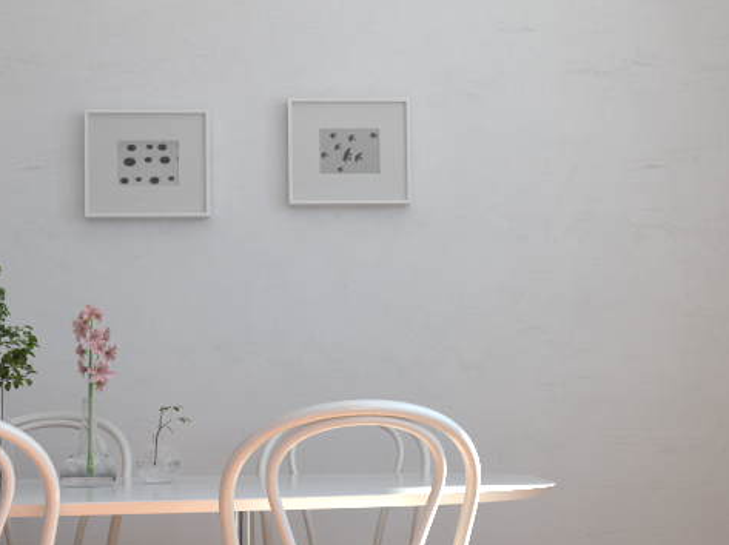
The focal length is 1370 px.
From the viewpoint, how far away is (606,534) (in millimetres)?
3482

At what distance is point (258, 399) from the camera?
3.49 meters

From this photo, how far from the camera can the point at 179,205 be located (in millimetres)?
3498

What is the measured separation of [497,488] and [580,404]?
4.32ft

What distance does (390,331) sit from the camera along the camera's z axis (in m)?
3.52

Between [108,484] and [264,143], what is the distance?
1.25 metres

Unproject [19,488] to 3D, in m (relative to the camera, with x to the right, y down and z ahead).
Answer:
(-0.64, 0.40, 2.55)

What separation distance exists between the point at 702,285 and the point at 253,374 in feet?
3.91

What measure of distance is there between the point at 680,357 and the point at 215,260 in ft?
4.05

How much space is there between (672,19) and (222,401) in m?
1.55

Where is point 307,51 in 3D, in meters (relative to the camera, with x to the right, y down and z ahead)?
(-0.15, -0.57, 3.59)

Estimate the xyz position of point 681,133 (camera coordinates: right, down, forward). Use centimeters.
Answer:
(84, -37, 360)

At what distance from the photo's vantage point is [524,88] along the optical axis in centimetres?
360

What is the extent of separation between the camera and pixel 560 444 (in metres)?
3.50

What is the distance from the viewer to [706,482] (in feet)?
11.5

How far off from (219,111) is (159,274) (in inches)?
17.7

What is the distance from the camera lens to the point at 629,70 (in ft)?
11.9

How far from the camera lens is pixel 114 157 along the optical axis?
350 cm

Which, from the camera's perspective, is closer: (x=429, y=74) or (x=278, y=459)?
(x=278, y=459)

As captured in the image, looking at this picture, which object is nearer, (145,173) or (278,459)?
(278,459)
